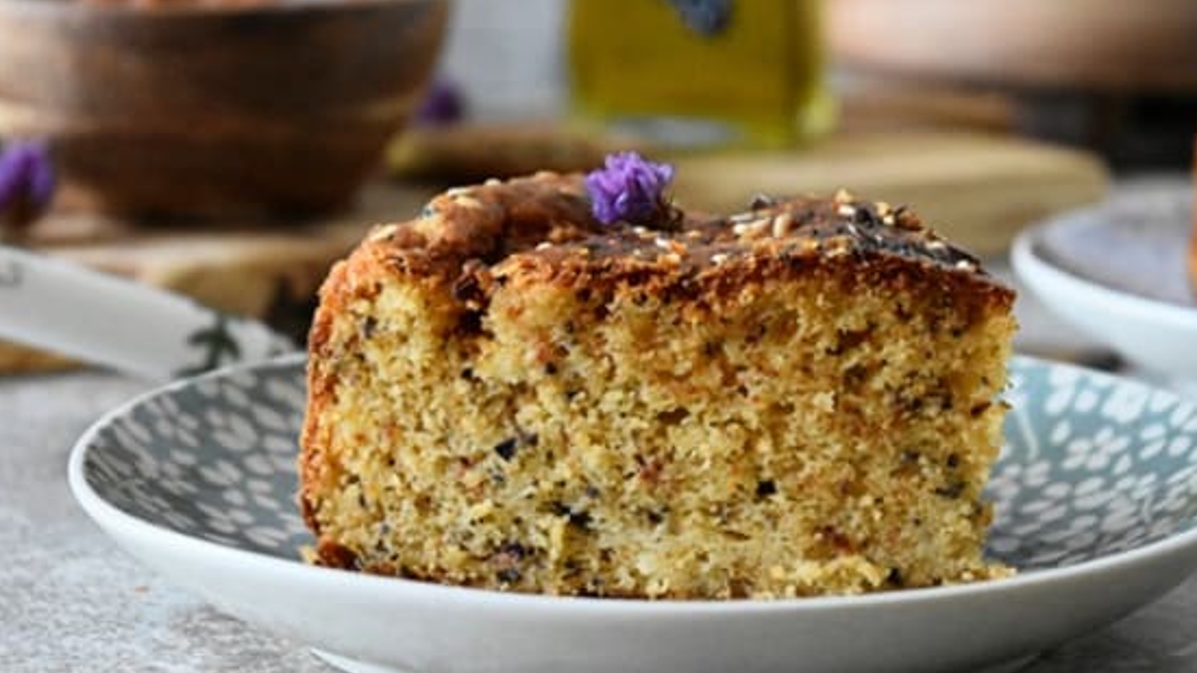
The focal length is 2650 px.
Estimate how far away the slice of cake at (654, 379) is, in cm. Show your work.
Edges: (308, 352), (1008, 406)
Actual size ≈ 10.3 cm
Apparent size = √((1008 - 308)² + (406 - 352)²) = 702 px
Distance from the camera = focal length × actual size / apparent size = 2650 × 10.3 / 702 = 38.9 cm
